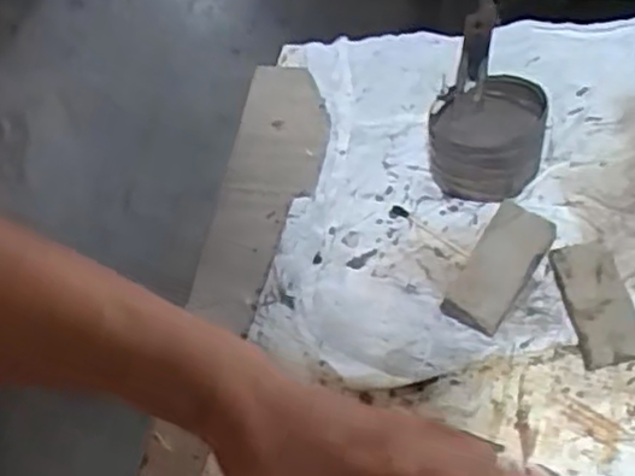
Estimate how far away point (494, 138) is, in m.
0.435
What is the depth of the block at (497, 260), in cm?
42.2
